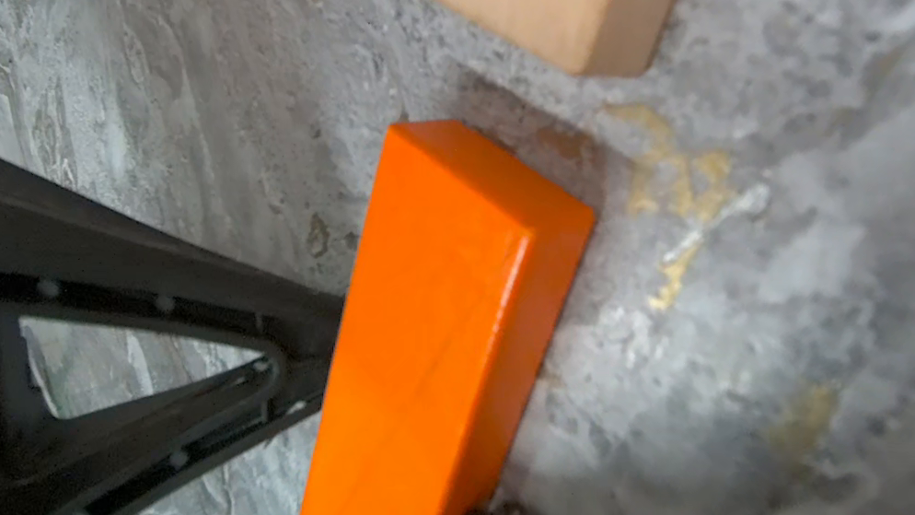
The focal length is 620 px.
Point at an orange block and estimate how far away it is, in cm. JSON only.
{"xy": [475, 235], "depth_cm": 7.4}
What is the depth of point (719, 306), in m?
0.071
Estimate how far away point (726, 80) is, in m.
0.067
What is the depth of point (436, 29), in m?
0.095
